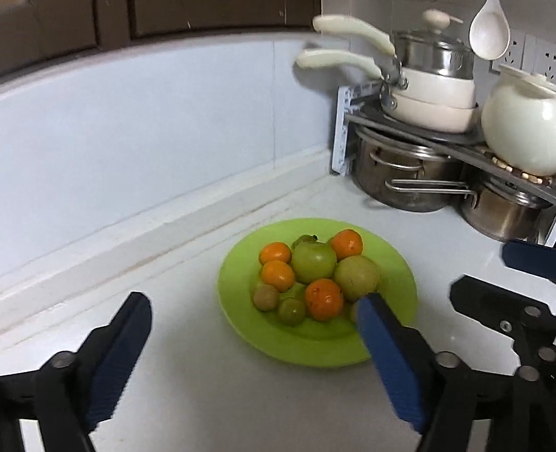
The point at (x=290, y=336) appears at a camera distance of 28.9 cm.
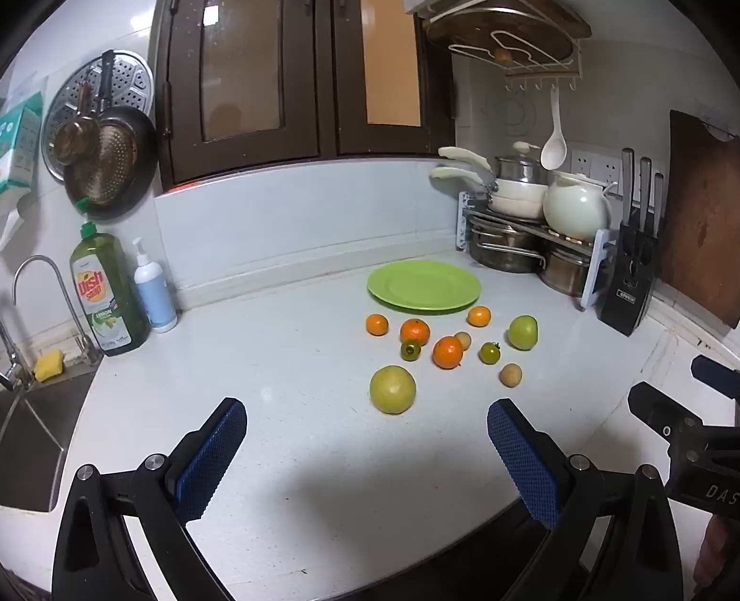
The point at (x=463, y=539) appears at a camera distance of 17.1 cm.
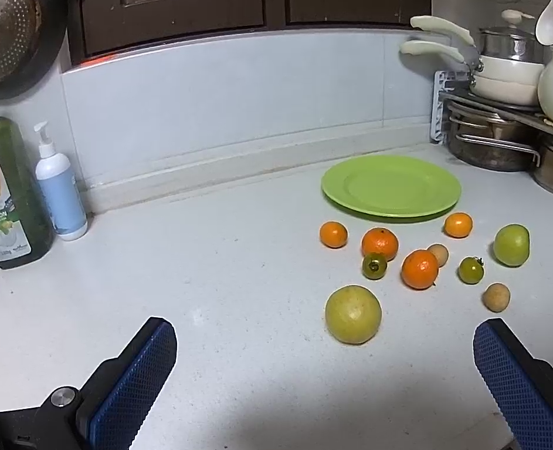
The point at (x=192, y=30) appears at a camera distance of 57.2 cm.
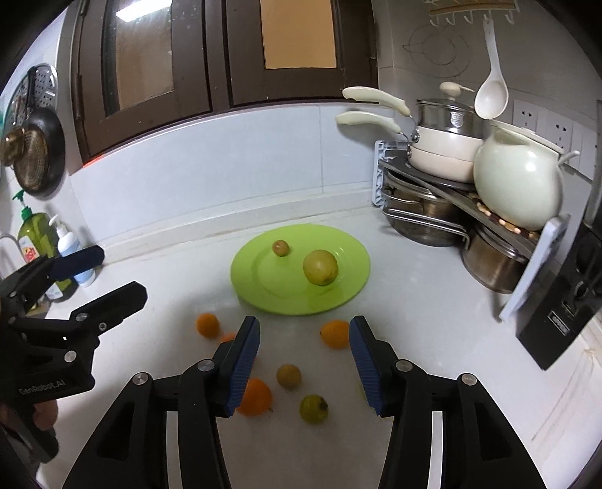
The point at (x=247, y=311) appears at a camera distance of 31.5 cm.
